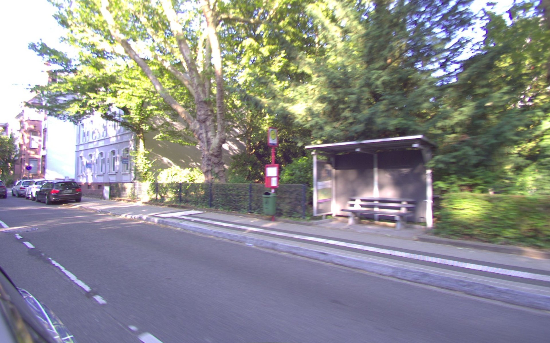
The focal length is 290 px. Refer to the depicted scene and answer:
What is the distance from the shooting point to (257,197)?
10.5m

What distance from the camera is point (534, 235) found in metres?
5.67

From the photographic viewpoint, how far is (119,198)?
19.6 metres

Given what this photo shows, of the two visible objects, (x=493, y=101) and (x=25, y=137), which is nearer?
(x=493, y=101)

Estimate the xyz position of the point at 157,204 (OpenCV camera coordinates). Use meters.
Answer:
(-5.86, 1.71, 14.84)

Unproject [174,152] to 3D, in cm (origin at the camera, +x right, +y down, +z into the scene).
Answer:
(-832, -149, 2467)

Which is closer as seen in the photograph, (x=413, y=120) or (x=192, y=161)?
(x=413, y=120)

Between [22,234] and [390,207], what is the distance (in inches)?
397

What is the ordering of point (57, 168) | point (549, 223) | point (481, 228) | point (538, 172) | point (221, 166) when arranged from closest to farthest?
point (549, 223) < point (481, 228) < point (538, 172) < point (221, 166) < point (57, 168)

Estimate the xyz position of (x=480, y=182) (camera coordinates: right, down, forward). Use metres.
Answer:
(5.16, 0.28, 7.04)

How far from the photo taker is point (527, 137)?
655cm

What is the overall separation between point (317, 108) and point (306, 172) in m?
3.65

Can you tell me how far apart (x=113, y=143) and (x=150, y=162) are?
4.59 meters

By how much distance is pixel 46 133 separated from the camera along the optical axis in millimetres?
38786

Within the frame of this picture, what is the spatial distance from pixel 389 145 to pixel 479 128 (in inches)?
89.0

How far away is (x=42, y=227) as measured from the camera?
28.2 feet

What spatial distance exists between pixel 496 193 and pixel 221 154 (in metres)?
10.5

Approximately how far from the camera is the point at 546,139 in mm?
6524

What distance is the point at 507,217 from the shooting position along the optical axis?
18.7 feet

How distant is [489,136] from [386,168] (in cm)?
269

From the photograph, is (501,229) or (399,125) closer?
(501,229)

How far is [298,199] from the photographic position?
30.5ft

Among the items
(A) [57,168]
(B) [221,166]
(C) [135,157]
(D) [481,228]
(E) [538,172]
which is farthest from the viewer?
(A) [57,168]
